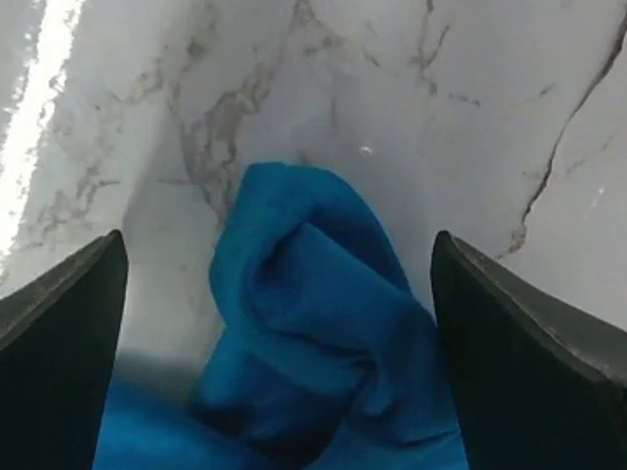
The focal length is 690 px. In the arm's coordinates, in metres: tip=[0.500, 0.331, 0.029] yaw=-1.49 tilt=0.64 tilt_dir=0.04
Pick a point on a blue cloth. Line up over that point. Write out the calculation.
Blue cloth: at (313, 458)
Going straight down, the gripper lands at: (276, 254)
Gap right in the image: about 0.008 m
Gap up in the image: about -0.047 m
Image right, in the arm's axes = (cos(yaw), sin(yaw)) = (cos(-1.49), sin(-1.49)) = (0.081, -0.997)
Image up, in the arm's axes = (-sin(yaw), cos(yaw)) = (0.997, 0.081)
Move = gap right * image right + gap up * image up = 0.008 * (0.081, -0.997) + (-0.047) * (0.997, 0.081) = (-0.046, -0.012) m
New position = tip + move = (0.500, 0.331) + (-0.046, -0.012) = (0.454, 0.319) m
Distance to move = sqrt((-0.046)^2 + (-0.012)^2) = 0.048 m
Already lined up (within 0.02 m)? 0.048 >= 0.02, so no
